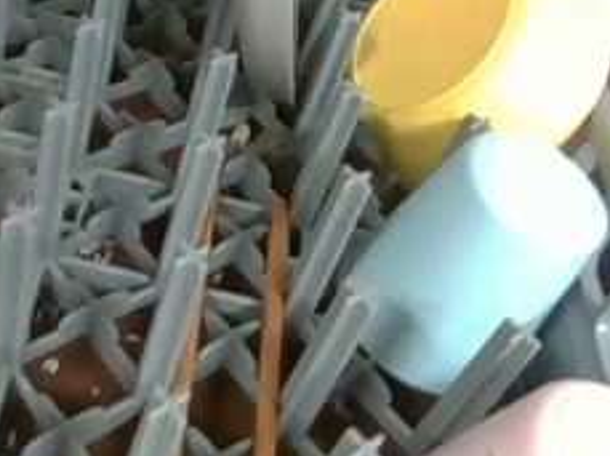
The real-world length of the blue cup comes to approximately 0.100 metres.
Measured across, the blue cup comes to 0.062 metres.
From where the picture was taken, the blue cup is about 0.292 metres away.
